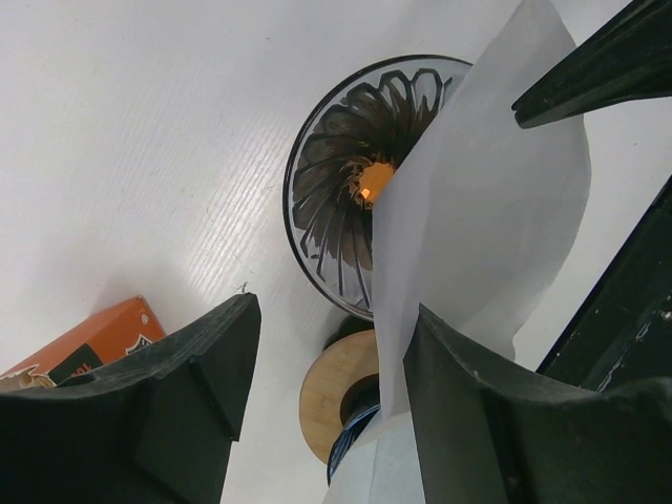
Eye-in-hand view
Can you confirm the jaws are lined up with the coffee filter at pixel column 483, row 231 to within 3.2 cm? No
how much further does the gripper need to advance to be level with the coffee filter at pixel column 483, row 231 1.3 cm
